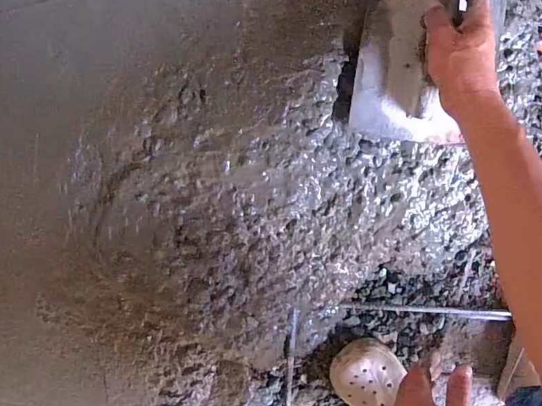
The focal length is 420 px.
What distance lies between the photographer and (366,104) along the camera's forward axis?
1.452ft

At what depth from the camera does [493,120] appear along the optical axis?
29.5 cm

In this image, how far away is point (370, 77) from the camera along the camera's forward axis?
430mm

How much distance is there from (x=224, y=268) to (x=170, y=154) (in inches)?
6.05

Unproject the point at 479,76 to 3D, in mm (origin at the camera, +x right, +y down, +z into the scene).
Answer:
(162, -110, 306)

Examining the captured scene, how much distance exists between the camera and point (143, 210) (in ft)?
1.615

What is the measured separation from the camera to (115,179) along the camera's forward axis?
48.8 centimetres

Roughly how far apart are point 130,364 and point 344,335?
343 mm

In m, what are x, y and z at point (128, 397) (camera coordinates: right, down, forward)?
(-0.242, 0.283, 0.586)

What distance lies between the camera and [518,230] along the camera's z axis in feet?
0.899

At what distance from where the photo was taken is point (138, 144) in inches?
18.70

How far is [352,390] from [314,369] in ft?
0.244

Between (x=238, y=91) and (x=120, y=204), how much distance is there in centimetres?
19.2

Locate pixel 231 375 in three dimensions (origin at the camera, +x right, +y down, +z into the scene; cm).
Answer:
(-7.3, 26.7, 63.0)

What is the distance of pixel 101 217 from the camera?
50.2cm

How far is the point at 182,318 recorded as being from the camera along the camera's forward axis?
54.5 cm
